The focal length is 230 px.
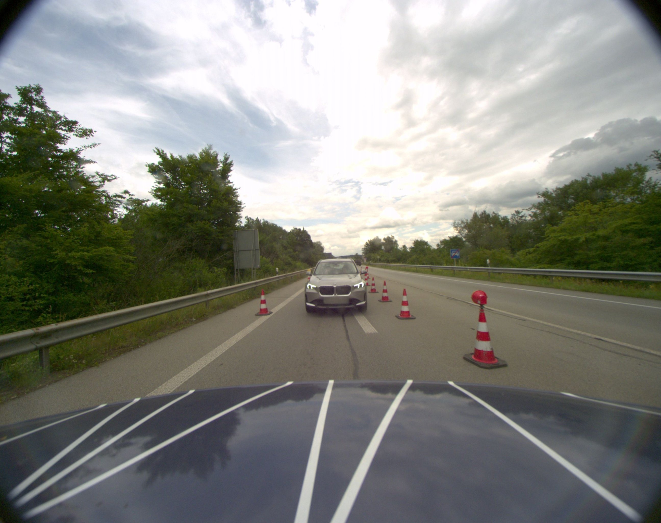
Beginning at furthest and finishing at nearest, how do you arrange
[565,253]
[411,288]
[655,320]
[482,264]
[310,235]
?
[310,235], [482,264], [565,253], [411,288], [655,320]

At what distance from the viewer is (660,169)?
31905 mm

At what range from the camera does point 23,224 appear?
5397 millimetres

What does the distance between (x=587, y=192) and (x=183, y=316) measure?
7707cm

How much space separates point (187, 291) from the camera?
10.0 metres

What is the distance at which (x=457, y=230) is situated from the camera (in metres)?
47.2

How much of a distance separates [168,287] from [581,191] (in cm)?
7865

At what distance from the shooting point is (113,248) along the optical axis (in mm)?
6449

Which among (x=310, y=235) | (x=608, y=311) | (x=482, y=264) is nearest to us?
(x=608, y=311)

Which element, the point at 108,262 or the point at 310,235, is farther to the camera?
the point at 310,235

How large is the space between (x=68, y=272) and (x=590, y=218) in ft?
76.4

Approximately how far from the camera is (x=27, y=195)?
5241 mm

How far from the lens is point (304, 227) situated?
50876 millimetres

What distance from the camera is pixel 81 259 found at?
19.7 ft

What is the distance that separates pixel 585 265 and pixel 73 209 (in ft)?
75.9

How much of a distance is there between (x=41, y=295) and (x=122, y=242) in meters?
2.07

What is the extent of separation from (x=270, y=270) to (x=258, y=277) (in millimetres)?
3941

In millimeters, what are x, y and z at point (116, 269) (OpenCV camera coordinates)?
(-5907, 132, 6371)

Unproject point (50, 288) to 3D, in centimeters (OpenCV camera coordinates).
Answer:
(-662, 56, 546)

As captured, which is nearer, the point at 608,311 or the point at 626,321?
the point at 626,321

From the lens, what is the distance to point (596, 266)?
486 inches

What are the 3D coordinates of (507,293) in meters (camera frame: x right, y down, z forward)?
(7.51, 1.27, 9.93)

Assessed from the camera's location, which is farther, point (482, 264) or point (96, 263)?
point (482, 264)
